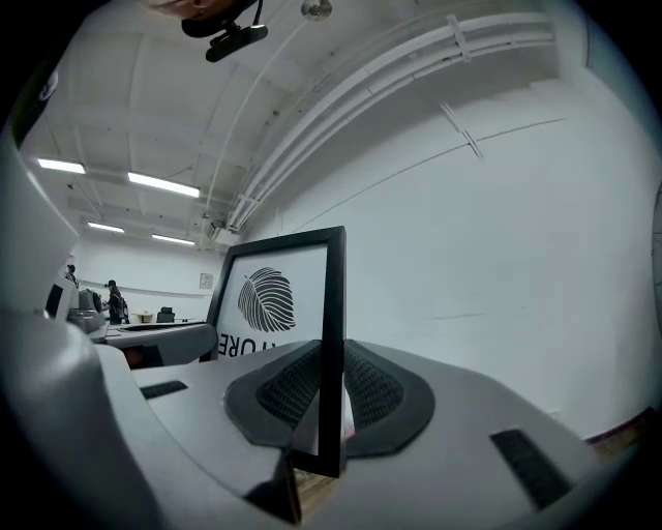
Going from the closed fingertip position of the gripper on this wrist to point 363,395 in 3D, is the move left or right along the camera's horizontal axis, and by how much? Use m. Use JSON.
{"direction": "right", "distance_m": 0.025}

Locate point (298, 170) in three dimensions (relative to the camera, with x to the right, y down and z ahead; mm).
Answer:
(-558, -1556, 2350)

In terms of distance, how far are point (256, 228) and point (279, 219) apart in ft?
3.870

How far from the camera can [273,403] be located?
0.055 m

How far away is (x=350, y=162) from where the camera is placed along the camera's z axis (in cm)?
152.6

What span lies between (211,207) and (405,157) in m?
4.111

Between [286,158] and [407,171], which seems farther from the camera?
[286,158]

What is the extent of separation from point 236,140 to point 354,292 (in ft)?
9.692

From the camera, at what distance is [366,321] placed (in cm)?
116.9

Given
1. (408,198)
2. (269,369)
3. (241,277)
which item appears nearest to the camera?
(269,369)

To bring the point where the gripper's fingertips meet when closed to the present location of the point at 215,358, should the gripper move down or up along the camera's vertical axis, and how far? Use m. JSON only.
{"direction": "down", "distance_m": 0.043}

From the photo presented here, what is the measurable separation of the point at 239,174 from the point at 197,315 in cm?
541.7

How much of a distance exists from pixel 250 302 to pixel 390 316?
3.561 feet

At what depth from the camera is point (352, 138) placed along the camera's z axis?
1556 millimetres

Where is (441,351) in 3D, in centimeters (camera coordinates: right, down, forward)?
(65.9, 53.0, 75.7)

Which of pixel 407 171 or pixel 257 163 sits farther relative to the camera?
pixel 257 163

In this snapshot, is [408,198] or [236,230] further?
[236,230]

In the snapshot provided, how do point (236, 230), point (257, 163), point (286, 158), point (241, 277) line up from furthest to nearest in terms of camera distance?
1. point (236, 230)
2. point (257, 163)
3. point (286, 158)
4. point (241, 277)

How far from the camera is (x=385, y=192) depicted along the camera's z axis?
1188 millimetres

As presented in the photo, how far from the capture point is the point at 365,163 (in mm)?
1375

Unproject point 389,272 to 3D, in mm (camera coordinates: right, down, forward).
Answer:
(418, 66, 1096)

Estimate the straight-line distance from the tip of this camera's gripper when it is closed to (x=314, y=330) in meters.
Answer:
0.011

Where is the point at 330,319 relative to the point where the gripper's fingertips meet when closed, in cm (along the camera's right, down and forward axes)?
(0.6, -1.2, 0.6)

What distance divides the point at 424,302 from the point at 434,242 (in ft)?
1.276

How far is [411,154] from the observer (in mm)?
1043

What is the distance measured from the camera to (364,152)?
1.398 m

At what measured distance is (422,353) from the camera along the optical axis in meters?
0.834
